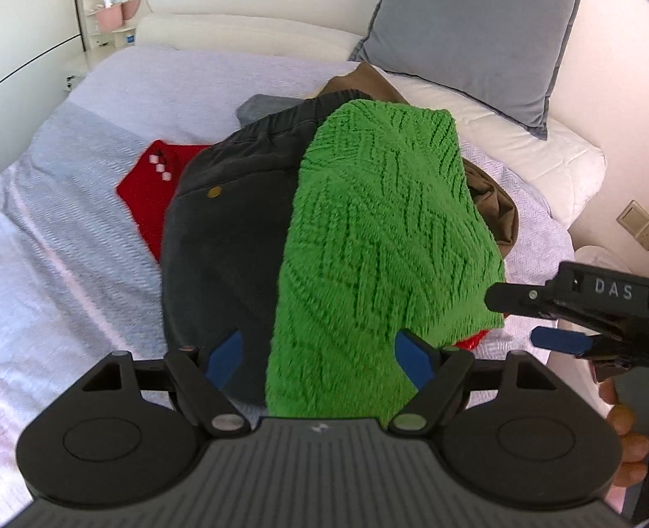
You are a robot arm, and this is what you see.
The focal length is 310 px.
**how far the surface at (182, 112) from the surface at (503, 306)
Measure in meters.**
0.535 meters

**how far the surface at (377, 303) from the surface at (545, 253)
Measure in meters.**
0.416 meters

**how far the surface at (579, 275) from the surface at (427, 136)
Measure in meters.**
0.261 meters

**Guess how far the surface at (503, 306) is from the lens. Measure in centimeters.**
16.4 centimeters

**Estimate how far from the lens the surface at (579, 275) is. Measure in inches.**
4.6 inches

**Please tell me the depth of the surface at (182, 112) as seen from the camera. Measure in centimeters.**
45.5 centimeters

